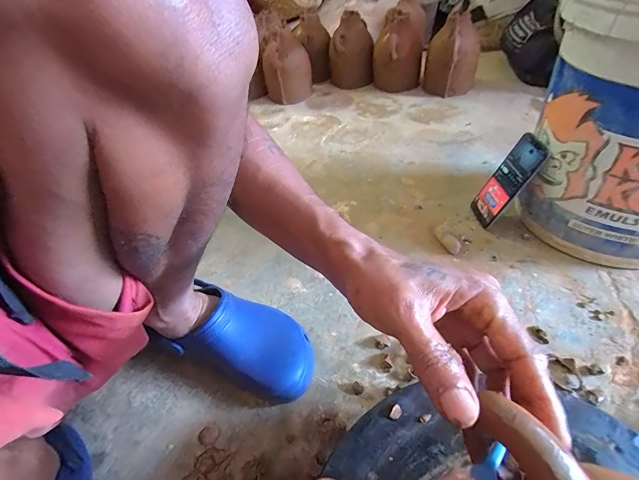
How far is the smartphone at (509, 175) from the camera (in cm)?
60.2
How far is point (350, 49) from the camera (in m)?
1.054
